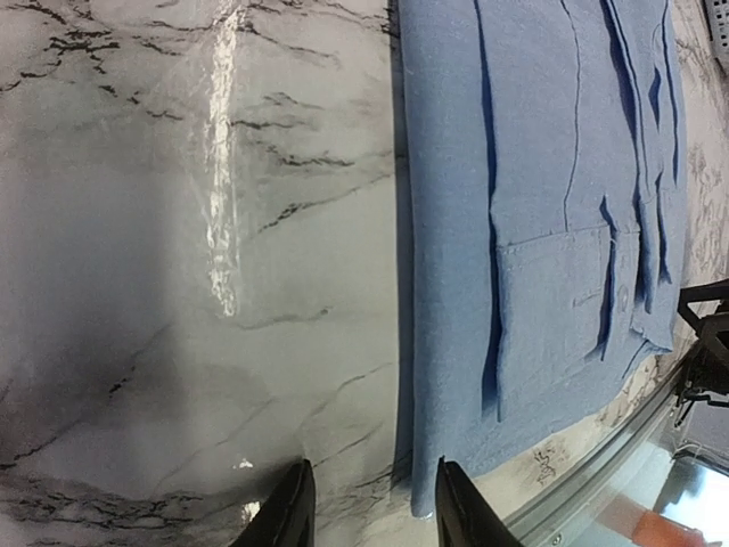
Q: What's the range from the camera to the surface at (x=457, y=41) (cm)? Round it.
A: The estimated depth of the surface at (x=457, y=41) from the camera is 8 centimeters.
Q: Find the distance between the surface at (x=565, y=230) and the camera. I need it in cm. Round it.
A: Judging by eye, the surface at (x=565, y=230) is 12 centimeters from the camera.
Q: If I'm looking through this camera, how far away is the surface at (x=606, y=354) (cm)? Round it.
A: The surface at (x=606, y=354) lies at roughly 16 centimeters from the camera.
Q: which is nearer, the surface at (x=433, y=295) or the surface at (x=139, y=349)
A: For the surface at (x=433, y=295) versus the surface at (x=139, y=349), closer to the camera is the surface at (x=139, y=349).
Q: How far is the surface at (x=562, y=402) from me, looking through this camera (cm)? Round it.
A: The estimated depth of the surface at (x=562, y=402) from the camera is 15 centimeters.
